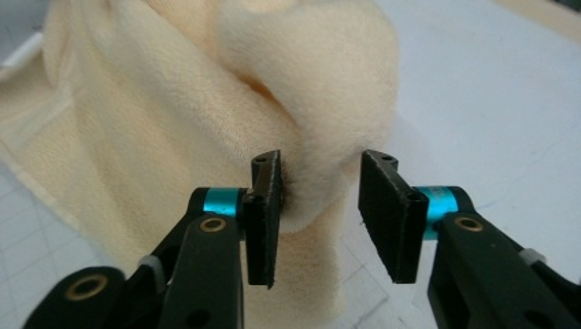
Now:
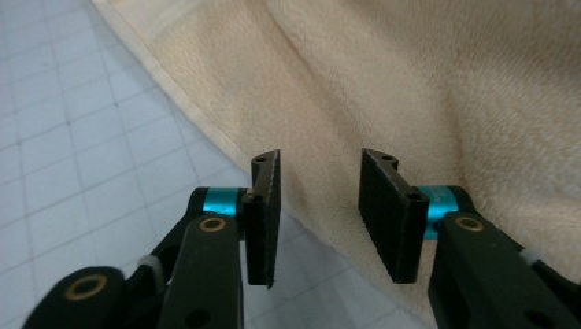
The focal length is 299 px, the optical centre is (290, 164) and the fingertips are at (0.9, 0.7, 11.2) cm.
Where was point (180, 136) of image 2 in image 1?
[38, 220]
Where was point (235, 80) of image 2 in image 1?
[79, 173]
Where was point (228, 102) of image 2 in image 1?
[72, 190]
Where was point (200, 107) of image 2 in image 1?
[54, 196]
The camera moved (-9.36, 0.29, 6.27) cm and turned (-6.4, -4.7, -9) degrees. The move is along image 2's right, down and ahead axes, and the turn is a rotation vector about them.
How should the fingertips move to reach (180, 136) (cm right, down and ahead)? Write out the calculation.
Same point in image 1: (38, 220)
Lens distortion: small
With the camera's turn undone = (38, 220) rotated by (6.4, 4.7, 9) degrees = (76, 148)
Parallax in x = 76 - 180 = -104 px
Pixels from centre = 76 - 290 = -214 px
Depth = (focal length · move right - pixels from centre · move ahead) / parallax = (299 · (-9.36) - (-214) · 6.27) / (-104) = (-2798.64 - (-1341.78)) / (-104) = -1456.86 / (-104) = 14.0 cm
Right of the camera = (x - centre x) · depth / focal length = (180 - 290) · 14.0 / 299 = -5.2 cm
Down from the camera = (y - centre y) · depth / focal length = (136 - 164) · 14.0 / 299 = -1.3 cm
Offset = (right, down, depth) - fingertips = (-5.2, -1.3, 14.0) - (0.9, 0.7, 11.2) = (-6.1, -2.0, 2.8) cm
If I closed now, would that point be between the fingertips? no
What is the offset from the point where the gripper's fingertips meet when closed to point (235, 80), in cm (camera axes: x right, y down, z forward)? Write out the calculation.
Same point in image 1: (79, 173)
Lens distortion: small
With the camera's turn undone = (79, 173) rotated by (6.4, 4.7, 9) degrees = (116, 110)
Parallax in x = 116 - 235 = -119 px
Pixels from centre = 116 - 290 = -174 px
Depth = (focal length · move right - pixels from centre · move ahead) / parallax = (299 · (-9.36) - (-174) · 6.27) / (-119) = (-2798.64 - (-1090.98)) / (-119) = -1707.66 / (-119) = 14.4 cm
Right of the camera = (x - centre x) · depth / focal length = (235 - 290) · 14.4 / 299 = -2.6 cm
Down from the camera = (y - centre y) · depth / focal length = (80 - 164) · 14.4 / 299 = -4.0 cm
Offset = (right, down, depth) - fingertips = (-2.6, -4.0, 14.4) - (0.9, 0.7, 11.2) = (-3.5, -4.7, 3.2) cm
If I closed now, would that point be between the fingertips? no
